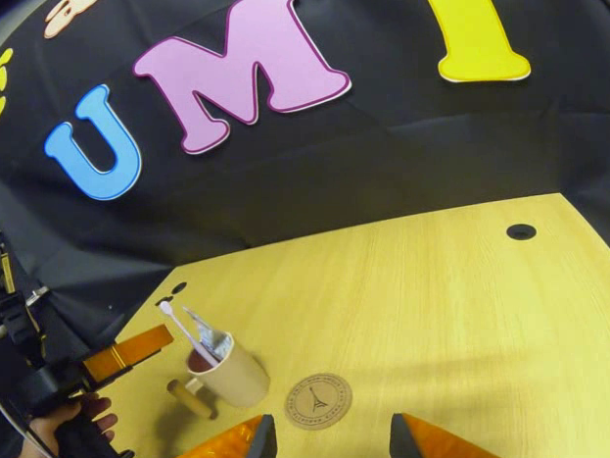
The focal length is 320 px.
Going by depth from the camera, is point <526, 415> the nearer one relative to point <64, 307>? (Y/N) Y.
Going by depth from the camera, is point <348, 230> the nearer one relative to point <480, 162>? (Y/N) N.
Going by depth from the camera, is point <355, 443> the nearer one relative to point <451, 57>? (Y/N) Y.
Can you tell if point <565, 377> is more than 410 mm away from the camera? (Y/N) N.
Estimate the true distance between point <348, 230> and point <480, 162>. In mm, please. Number only. 335
